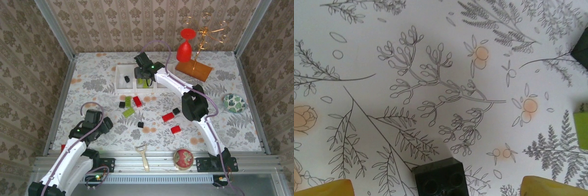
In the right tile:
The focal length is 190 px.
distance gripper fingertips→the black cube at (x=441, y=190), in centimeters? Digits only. 2.6
